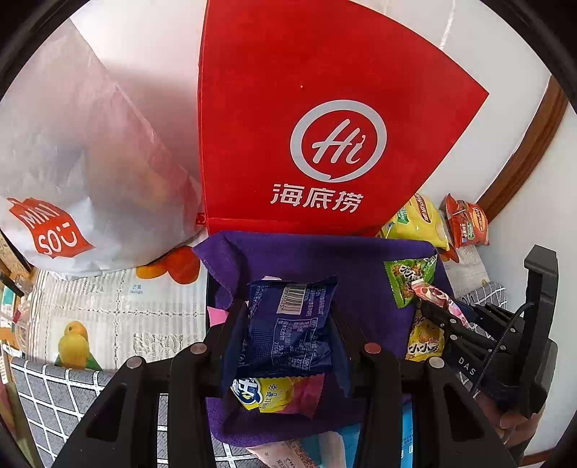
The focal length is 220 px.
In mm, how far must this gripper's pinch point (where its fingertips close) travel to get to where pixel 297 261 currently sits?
139

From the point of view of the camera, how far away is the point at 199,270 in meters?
0.243

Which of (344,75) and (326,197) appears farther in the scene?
(326,197)

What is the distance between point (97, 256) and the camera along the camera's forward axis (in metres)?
0.159

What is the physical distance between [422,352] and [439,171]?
0.348 metres

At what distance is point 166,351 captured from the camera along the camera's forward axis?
7.24 inches

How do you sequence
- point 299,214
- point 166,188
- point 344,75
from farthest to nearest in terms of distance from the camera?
point 299,214 > point 166,188 > point 344,75

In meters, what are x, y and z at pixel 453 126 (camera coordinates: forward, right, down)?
(0.133, 0.153, -0.113)

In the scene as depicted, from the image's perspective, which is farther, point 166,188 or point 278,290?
point 166,188

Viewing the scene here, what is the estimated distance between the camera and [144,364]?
62mm

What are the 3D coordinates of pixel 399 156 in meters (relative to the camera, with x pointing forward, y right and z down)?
(0.172, 0.106, -0.087)

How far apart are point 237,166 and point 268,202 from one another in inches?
2.14

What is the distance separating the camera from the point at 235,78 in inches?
4.21

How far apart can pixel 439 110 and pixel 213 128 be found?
0.183m

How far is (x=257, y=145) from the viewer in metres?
0.158

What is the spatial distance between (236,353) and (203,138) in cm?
14.6

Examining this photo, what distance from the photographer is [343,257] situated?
28.4 cm

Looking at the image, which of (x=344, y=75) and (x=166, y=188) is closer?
(x=344, y=75)

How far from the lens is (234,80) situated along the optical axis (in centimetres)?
10.8

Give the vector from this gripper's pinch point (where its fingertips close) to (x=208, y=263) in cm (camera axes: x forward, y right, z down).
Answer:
(7.8, -7.4, -2.2)

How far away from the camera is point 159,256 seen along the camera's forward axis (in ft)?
0.757

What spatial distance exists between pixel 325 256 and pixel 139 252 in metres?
0.219

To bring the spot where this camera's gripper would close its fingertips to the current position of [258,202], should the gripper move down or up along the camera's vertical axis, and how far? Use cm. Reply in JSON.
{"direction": "up", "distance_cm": 8.1}

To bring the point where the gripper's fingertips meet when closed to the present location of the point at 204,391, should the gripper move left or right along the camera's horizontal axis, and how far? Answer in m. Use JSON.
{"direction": "left", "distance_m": 0.027}

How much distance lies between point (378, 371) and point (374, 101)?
6.61 inches

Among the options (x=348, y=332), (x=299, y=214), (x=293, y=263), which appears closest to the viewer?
(x=348, y=332)

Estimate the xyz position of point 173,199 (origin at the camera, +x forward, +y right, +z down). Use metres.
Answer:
(0.202, -0.114, -0.052)
